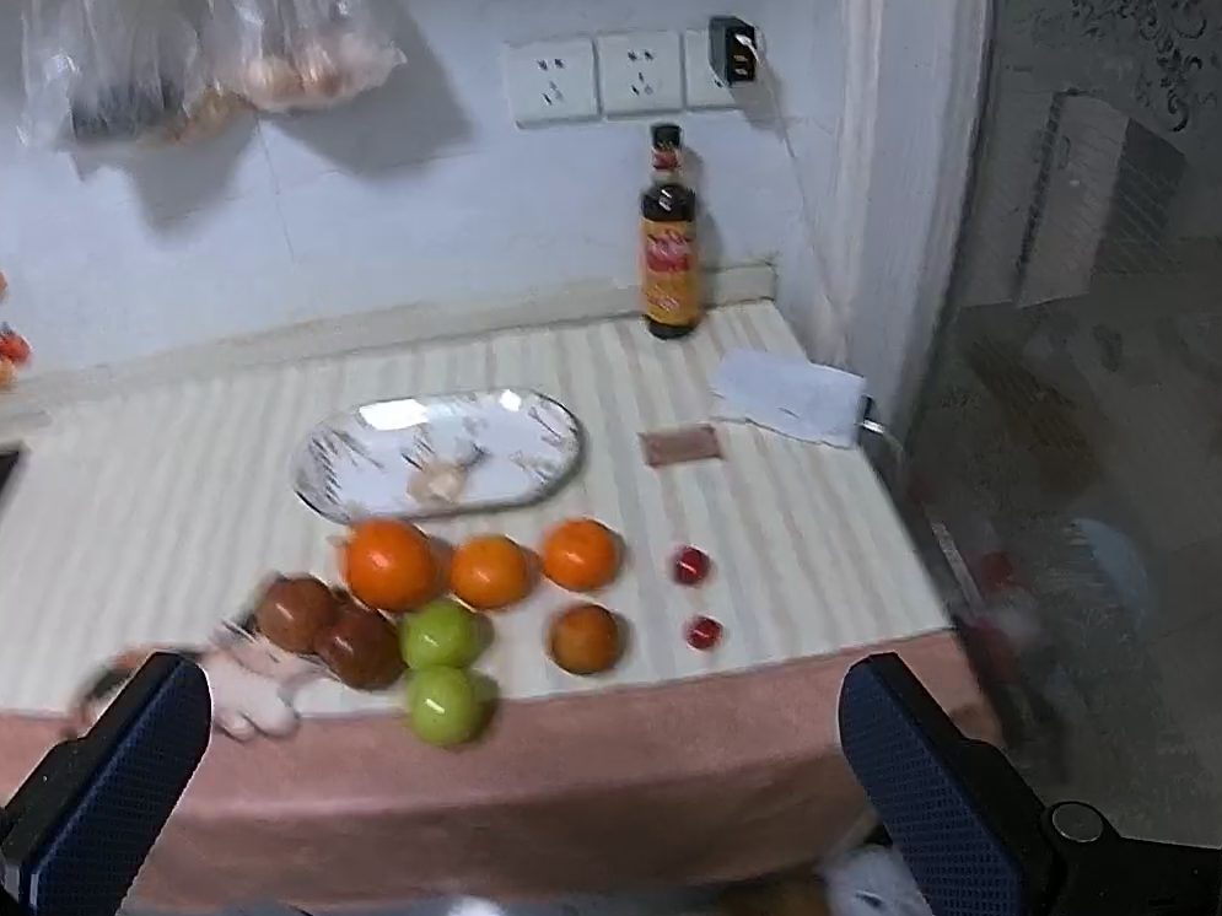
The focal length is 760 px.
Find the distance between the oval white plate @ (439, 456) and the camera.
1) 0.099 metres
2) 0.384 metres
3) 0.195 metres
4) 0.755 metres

4

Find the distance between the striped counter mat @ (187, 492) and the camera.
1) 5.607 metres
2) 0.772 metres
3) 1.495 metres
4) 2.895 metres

2

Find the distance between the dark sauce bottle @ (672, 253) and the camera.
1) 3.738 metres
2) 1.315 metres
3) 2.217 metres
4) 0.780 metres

4

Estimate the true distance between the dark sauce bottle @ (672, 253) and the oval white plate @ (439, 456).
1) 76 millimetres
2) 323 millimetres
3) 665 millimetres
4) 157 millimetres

2

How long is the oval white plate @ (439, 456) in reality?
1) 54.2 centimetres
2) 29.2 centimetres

2

